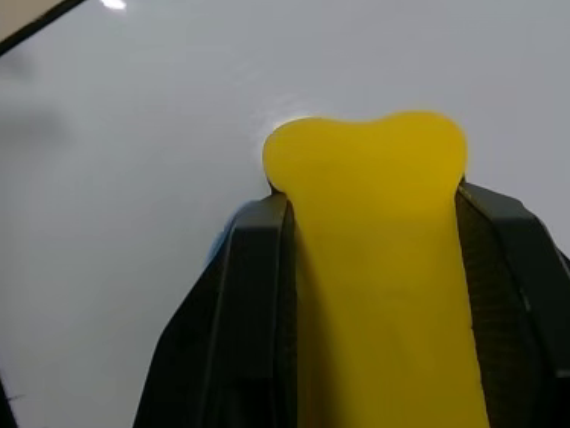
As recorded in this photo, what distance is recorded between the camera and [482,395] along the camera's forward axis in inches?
3.46

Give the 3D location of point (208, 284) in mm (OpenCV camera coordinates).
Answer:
(-9, 9, 77)

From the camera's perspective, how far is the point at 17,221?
14.2 centimetres

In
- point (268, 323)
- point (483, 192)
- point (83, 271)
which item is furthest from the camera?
point (83, 271)

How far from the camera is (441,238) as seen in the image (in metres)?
0.096

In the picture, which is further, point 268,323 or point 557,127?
point 557,127

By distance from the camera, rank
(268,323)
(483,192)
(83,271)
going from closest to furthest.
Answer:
(268,323)
(483,192)
(83,271)

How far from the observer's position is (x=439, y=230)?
97mm

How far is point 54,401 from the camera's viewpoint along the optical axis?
4.87 inches

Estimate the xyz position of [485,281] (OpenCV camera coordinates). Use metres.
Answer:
(0.028, 0.009, 0.083)

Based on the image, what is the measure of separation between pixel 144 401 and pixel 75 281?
75 millimetres

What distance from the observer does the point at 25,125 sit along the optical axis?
15.1 cm

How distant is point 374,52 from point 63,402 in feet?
0.330

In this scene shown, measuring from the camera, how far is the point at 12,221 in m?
0.143

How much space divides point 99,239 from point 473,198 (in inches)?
3.27

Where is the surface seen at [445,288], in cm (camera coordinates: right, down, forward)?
(2.5, 1.1, 9.3)

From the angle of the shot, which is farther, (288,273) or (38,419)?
(38,419)

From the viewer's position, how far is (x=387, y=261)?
0.095 meters

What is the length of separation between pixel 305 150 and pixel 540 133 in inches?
2.19

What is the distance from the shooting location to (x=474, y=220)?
88mm

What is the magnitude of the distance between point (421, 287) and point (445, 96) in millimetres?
56

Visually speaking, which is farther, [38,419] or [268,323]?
[38,419]
